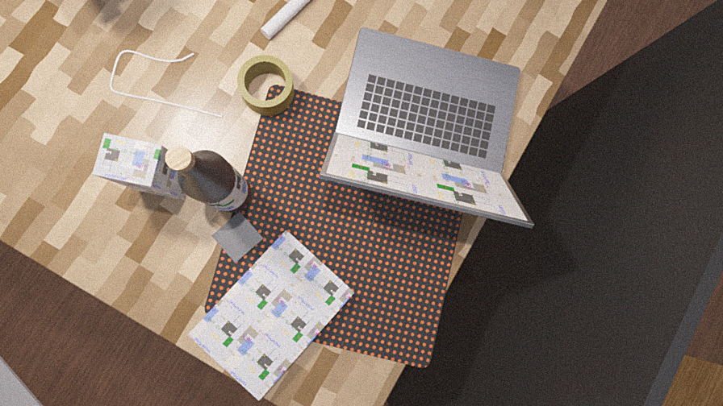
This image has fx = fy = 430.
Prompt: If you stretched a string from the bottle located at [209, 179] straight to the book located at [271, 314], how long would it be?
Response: Around 29.6 centimeters.

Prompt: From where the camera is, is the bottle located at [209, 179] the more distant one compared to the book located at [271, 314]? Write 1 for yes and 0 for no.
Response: 0

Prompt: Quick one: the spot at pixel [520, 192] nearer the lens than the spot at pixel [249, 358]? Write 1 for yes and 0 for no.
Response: 0

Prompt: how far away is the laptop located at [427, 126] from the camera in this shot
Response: Around 85.4 centimeters.

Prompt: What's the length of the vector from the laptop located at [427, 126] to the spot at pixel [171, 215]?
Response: Around 51.6 centimeters.

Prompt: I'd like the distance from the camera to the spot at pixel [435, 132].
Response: Around 85.4 centimeters.

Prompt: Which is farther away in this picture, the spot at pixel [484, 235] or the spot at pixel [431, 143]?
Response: The spot at pixel [484, 235].

